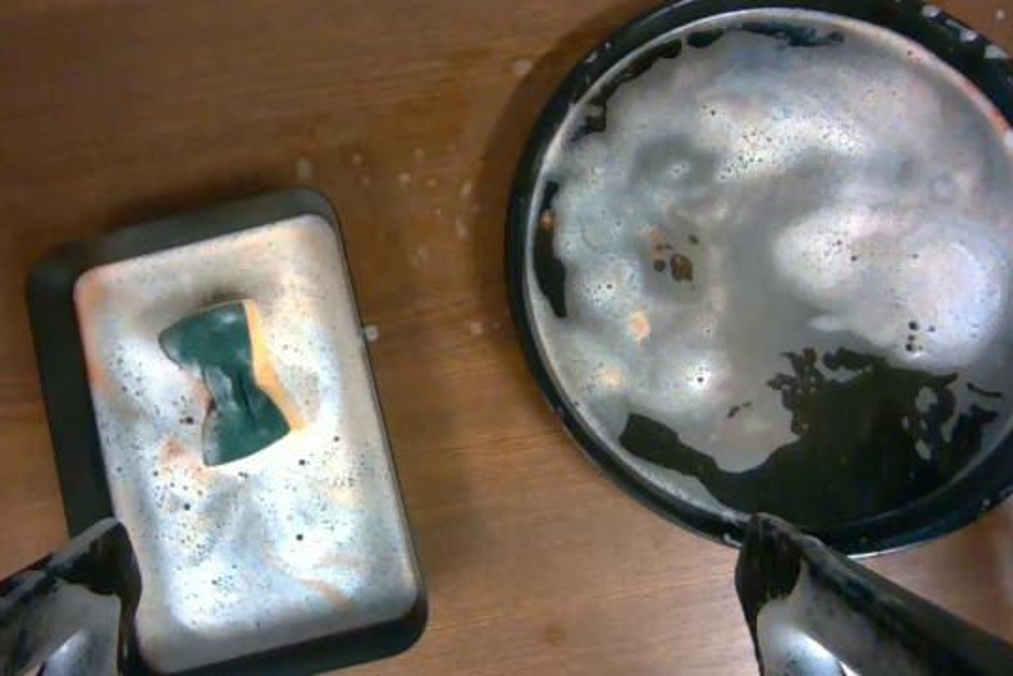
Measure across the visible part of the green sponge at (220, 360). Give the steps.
Real size: about 8.7 cm
Edge pixels: (201, 310), (255, 450)
Apparent size = sqrt((255 - 201)^2 + (450 - 310)^2) = 150 px
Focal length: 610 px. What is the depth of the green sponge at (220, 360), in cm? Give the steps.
Distance from the camera = focal length * real size / apparent size = 610 * 8.7 / 150 = 35.4 cm
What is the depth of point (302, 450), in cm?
37.5
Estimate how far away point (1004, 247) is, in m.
0.39
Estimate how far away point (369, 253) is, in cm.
39.3
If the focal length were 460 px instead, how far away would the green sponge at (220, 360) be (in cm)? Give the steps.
Distance from the camera = focal length * real size / apparent size = 460 * 8.7 / 150 = 26.7 cm
